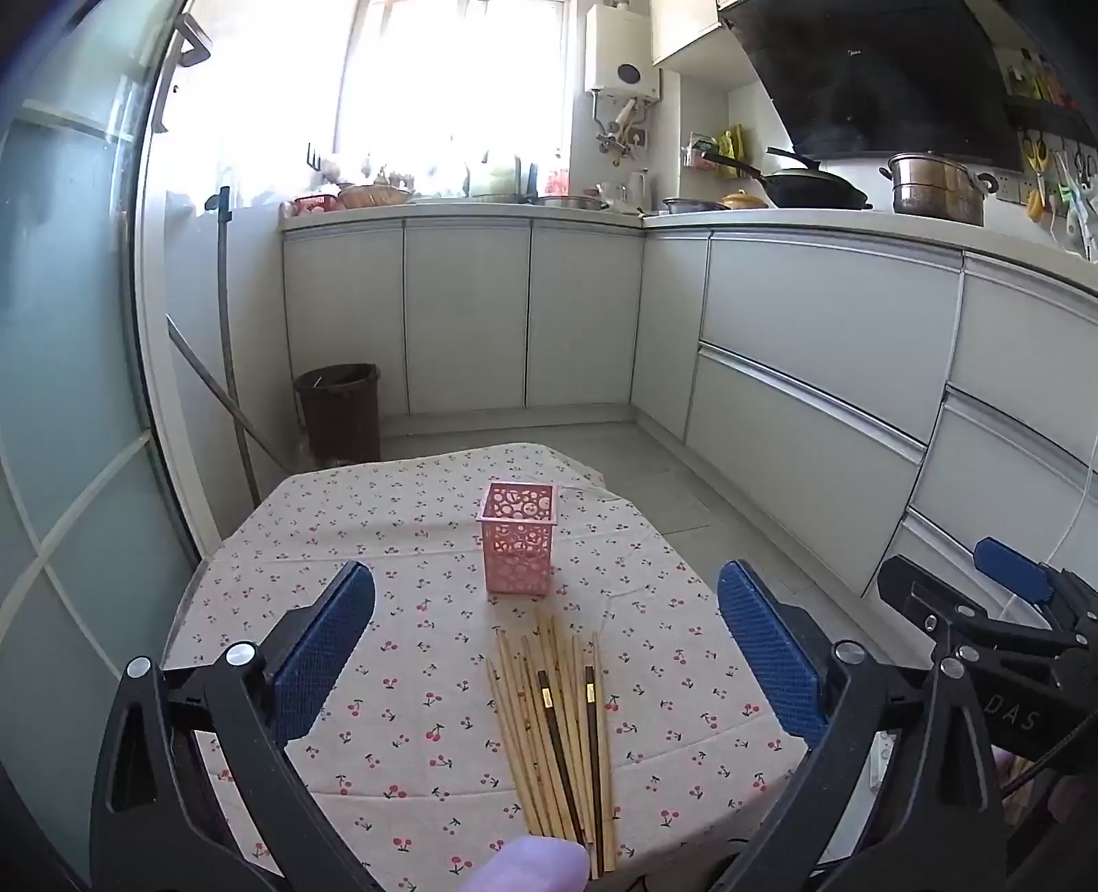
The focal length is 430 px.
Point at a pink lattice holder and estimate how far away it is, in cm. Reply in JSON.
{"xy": [523, 562], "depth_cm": 42.1}
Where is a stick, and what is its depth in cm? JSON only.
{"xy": [505, 704], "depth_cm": 31.4}
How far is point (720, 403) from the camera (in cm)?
106.4
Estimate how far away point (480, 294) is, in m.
1.272
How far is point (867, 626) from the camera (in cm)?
61.7
